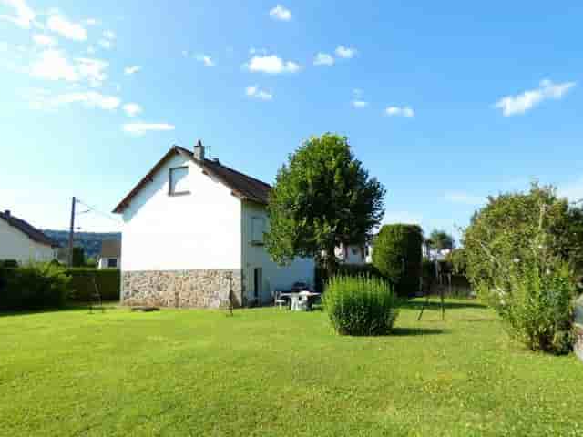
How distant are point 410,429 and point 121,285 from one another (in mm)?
19934

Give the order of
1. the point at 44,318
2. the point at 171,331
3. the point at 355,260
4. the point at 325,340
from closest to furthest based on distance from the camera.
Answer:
the point at 325,340 → the point at 171,331 → the point at 44,318 → the point at 355,260

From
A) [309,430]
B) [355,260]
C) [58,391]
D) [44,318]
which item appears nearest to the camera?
[309,430]

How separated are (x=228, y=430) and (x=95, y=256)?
209 ft

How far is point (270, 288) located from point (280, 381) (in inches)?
595

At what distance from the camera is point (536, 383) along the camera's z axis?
5.58m

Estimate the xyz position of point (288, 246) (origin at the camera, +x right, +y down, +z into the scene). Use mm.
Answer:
(-129, 1161, 17224)

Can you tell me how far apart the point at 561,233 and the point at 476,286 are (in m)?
11.3

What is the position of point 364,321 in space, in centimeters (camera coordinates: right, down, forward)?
(177, 249, 991)

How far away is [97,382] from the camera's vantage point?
239 inches

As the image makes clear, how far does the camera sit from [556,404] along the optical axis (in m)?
4.72

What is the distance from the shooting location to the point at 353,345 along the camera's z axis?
8.52 m

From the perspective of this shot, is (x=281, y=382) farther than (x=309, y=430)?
Yes

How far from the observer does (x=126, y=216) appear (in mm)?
21784

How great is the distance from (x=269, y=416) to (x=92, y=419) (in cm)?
195

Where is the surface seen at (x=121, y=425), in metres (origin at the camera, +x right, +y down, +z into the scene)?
(-1.79, 2.18, 4.36)

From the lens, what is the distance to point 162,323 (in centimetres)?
1326

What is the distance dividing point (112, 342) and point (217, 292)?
943cm

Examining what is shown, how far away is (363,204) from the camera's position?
1742 centimetres

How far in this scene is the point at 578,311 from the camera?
7.35m

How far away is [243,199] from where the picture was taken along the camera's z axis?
18.8m

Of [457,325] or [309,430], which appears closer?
[309,430]

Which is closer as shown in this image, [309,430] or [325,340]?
[309,430]
